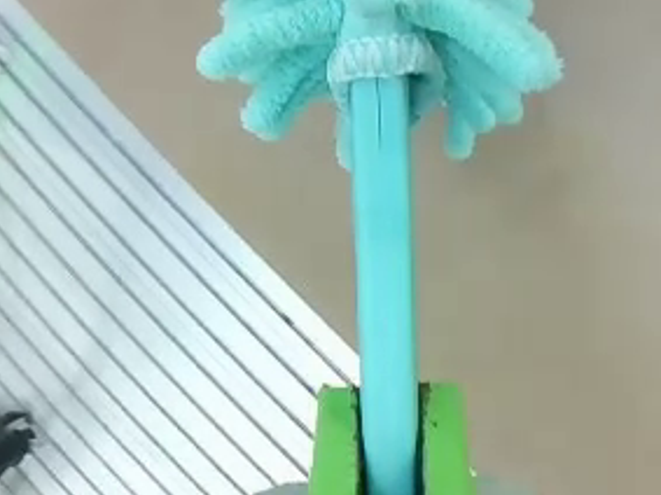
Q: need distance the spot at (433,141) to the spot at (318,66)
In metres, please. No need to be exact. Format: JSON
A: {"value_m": 0.39}
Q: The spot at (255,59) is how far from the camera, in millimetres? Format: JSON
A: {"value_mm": 129}
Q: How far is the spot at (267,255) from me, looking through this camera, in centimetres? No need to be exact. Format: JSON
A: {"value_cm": 55}
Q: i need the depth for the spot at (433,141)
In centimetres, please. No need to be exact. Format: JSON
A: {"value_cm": 51}
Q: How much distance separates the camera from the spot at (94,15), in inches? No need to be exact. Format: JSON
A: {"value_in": 22}
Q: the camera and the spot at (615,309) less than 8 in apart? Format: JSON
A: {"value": false}
